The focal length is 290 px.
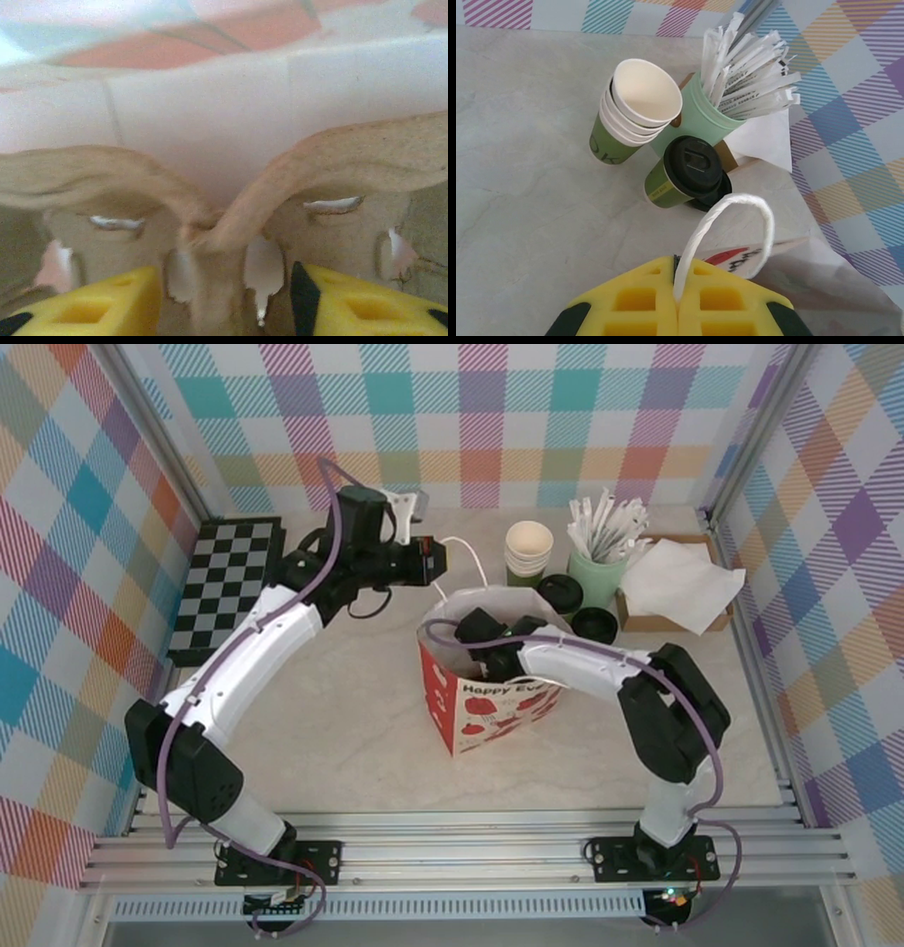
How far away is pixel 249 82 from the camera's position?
0.101 m

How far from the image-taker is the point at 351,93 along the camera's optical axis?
0.331 feet

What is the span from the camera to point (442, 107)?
101mm

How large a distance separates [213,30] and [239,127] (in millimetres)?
34

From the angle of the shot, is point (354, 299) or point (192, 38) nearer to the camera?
point (354, 299)

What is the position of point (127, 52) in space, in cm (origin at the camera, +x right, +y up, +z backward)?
(-3.3, 4.0, -10.0)

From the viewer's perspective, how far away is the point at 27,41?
0.100 metres

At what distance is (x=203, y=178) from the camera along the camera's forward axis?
11.4cm

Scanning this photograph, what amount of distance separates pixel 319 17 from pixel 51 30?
90 mm

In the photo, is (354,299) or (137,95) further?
(137,95)

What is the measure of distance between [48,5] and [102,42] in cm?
2.0

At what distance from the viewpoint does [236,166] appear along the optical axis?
4.40 inches

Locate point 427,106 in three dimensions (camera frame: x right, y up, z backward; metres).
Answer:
(0.071, 0.022, -0.101)

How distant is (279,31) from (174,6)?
0.035 m

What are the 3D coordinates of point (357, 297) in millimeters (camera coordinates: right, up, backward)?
(32, -31, -69)

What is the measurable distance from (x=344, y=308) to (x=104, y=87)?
10.1cm

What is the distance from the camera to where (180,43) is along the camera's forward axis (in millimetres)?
98

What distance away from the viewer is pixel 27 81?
10.5cm

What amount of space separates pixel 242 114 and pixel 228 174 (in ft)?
0.078

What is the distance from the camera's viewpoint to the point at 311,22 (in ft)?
0.309

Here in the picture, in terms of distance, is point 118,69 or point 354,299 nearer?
point 354,299
